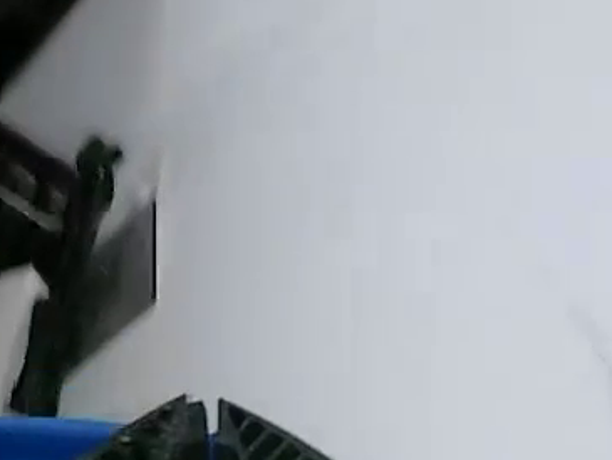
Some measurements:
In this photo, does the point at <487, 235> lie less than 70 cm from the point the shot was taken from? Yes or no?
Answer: yes
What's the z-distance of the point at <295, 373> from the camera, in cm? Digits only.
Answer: 56.8
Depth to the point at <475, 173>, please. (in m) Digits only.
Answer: 0.516
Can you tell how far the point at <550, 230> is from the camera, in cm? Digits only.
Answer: 45.6
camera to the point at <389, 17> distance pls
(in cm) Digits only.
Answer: 65.3
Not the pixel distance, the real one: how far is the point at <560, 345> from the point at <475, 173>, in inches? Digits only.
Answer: 5.5
